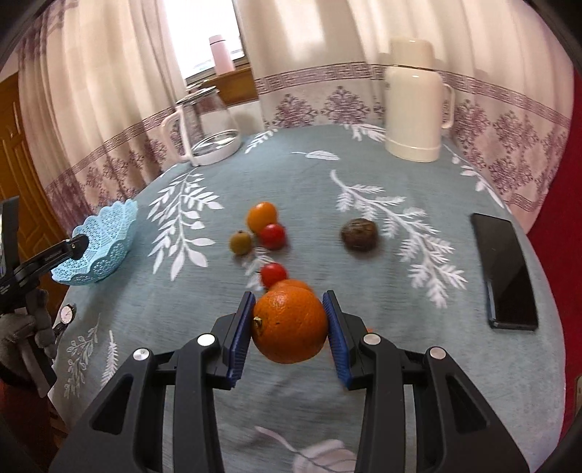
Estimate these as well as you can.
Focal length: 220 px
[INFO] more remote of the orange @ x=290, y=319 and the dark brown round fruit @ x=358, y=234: dark brown round fruit
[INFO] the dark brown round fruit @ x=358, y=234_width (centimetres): 4
